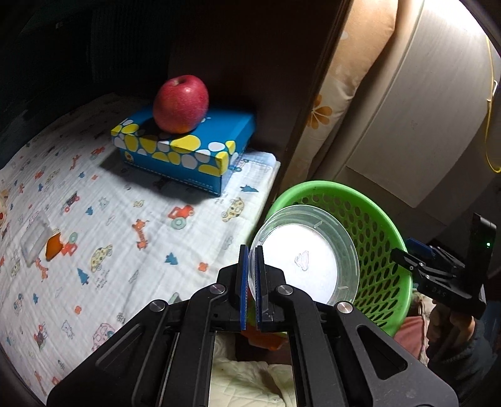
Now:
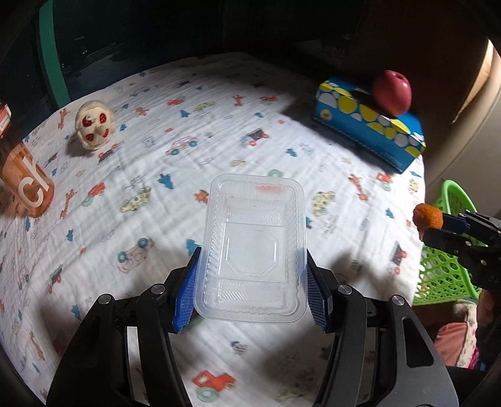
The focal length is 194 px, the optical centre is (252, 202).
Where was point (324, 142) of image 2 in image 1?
[123, 188]
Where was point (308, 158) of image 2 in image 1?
[101, 213]
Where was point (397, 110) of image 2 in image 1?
[181, 126]
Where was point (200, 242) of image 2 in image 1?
[38, 295]
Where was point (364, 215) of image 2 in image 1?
[137, 265]
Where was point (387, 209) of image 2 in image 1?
[170, 254]
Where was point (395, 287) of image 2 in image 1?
hidden
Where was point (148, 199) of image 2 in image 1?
[19, 267]
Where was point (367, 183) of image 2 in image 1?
[154, 225]
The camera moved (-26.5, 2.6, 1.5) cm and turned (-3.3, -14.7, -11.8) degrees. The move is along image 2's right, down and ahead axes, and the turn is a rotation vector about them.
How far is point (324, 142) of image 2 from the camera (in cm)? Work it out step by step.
Same point in image 1: (123, 188)
Lens distortion: too large to triangulate
Estimated depth ≈ 31.5 cm
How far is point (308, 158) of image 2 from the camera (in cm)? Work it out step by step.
Same point in image 1: (101, 213)
Lens distortion: too large to triangulate
Estimated depth ≈ 28.7 cm
